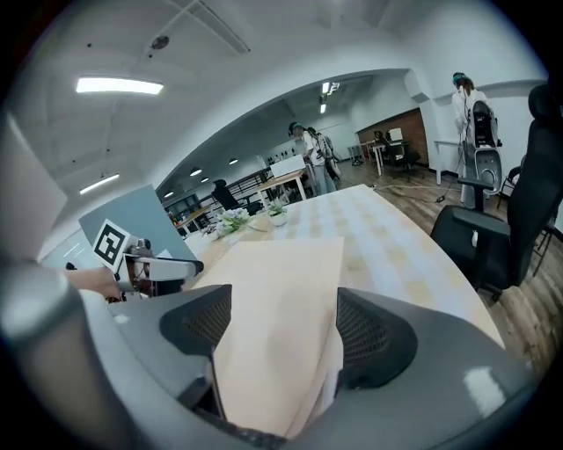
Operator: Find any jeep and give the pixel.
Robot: No jeep in view, so I can't say.
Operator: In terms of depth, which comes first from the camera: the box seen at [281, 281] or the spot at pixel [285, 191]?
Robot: the box seen at [281, 281]
